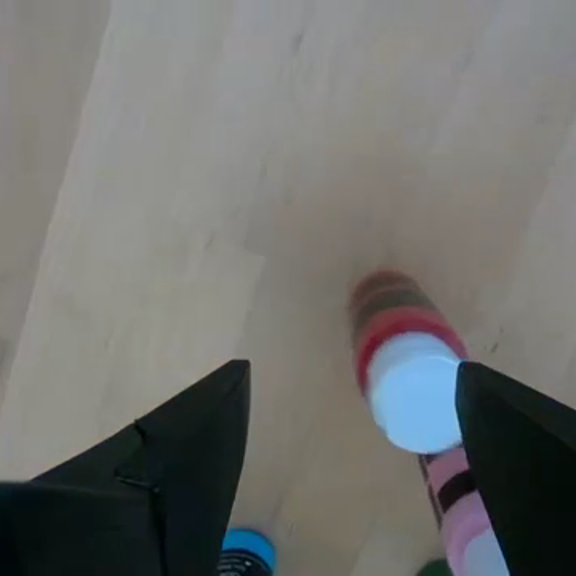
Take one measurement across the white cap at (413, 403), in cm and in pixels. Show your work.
Physical size ≈ 3.1 cm
Endpoints: (413, 333), (413, 452)
Size in the image = 452 - 333 = 119 px
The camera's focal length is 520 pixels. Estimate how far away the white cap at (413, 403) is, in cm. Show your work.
Depth = focal length * physical size / size in the image = 520 * 3.1 / 119 = 13.5 cm
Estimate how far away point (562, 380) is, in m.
0.230
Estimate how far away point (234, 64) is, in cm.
20.7
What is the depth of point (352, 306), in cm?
21.7
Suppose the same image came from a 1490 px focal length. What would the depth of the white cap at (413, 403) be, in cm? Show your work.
Depth = focal length * physical size / size in the image = 1490 * 3.1 / 119 = 38.8 cm
